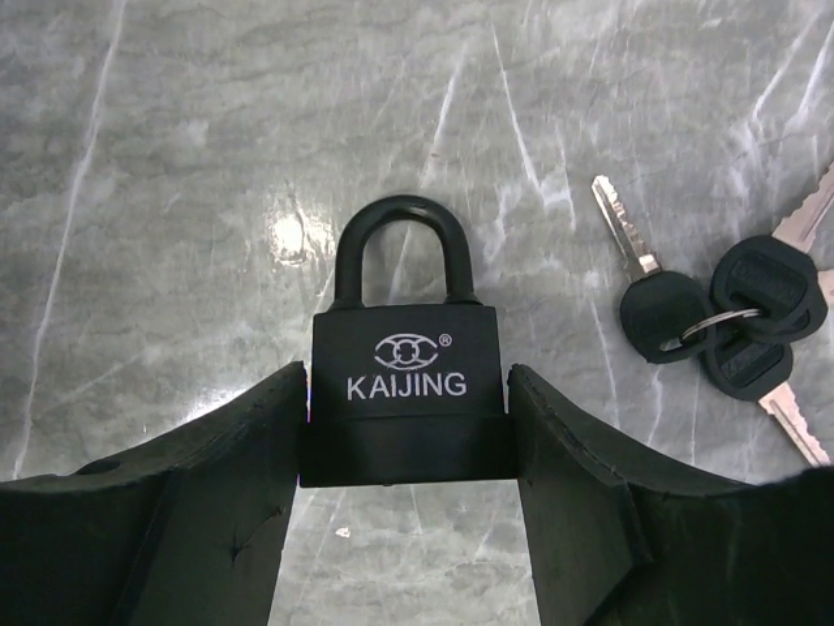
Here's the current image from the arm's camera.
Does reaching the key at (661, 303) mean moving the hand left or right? right
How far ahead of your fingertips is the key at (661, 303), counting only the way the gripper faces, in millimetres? about 25mm
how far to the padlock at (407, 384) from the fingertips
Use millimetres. about 18mm
